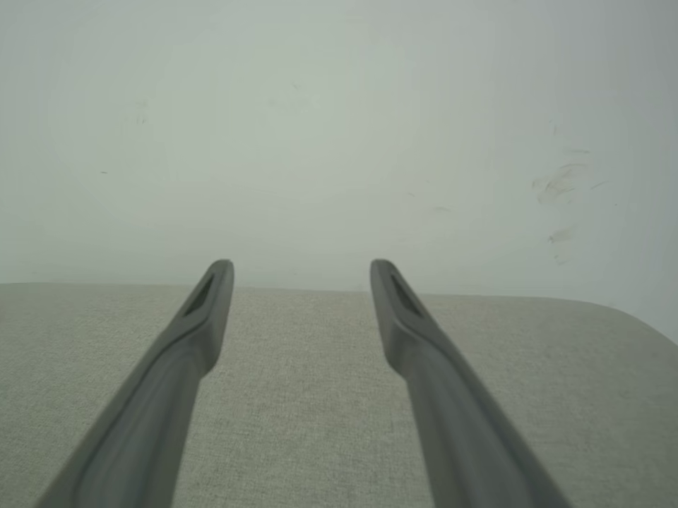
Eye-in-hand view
* **d_depth(the surface at column 647, row 332, the surface at column 510, row 403):** 113 mm
* **distance camera to the surface at column 141, row 97:** 590 mm
* **viewer distance to the surface at column 417, row 475:** 243 mm
* **the surface at column 645, row 410 camera range:** 305 mm
* **the surface at column 214, row 97 depth:** 586 mm
* **the surface at column 647, row 332–the surface at column 645, row 410 distance:** 153 mm
* **depth of the surface at column 68, row 322:** 405 mm
